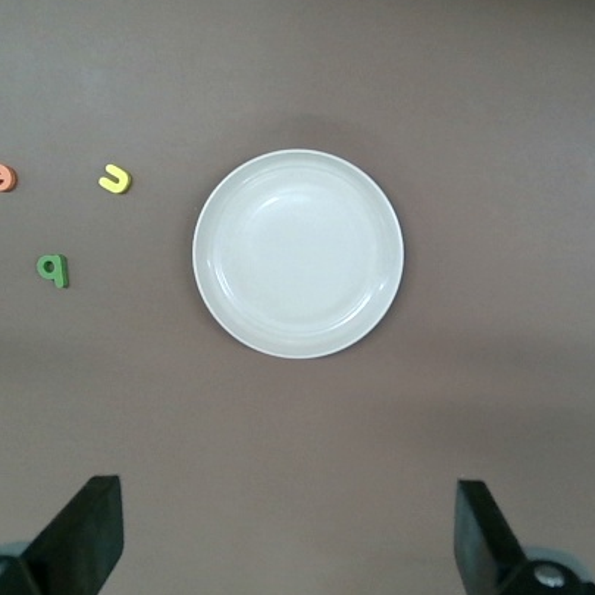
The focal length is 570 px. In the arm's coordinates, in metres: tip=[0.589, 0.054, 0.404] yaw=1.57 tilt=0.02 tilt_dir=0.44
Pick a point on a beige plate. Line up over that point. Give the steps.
Beige plate: pixel (300, 254)
Where the gripper would land: (313, 293)
Gap right in the image ≈ -0.013 m
Gap up in the image ≈ 0.038 m
Image right, in the arm's axes = (cos(yaw), sin(yaw)) = (cos(1.57), sin(1.57)) = (0.001, 1.000)
Image up, in the arm's axes = (-sin(yaw), cos(yaw)) = (-1.000, 0.001)
Move = gap right × image right + gap up × image up = -0.013 × (0.001, 1.000) + 0.038 × (-1.000, 0.001) = (-0.038, -0.013) m
Goal = tip + move = (0.589, 0.054) + (-0.038, -0.013) = (0.551, 0.041) m
Length of the move = √((-0.038)² + (-0.013)²) = 0.040 m
Already lined up (within 0.02 m)? 0.040 ≥ 0.02, so no
